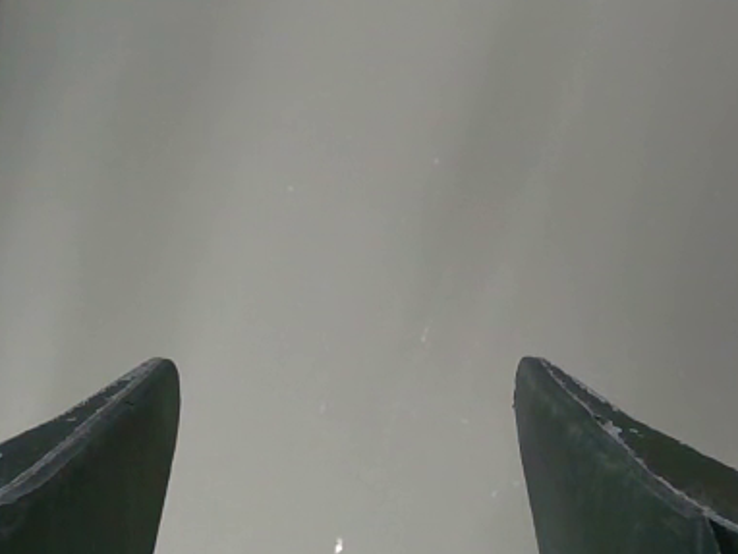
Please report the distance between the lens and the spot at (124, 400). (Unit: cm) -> 11.6 centimeters
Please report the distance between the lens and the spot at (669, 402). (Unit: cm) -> 24.9 centimeters
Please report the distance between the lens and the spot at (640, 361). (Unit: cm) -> 25.4 centimeters
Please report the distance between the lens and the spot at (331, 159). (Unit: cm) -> 33.2 centimeters
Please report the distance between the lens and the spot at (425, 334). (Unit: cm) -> 30.2 centimeters
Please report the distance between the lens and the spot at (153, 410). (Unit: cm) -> 12.9 centimeters
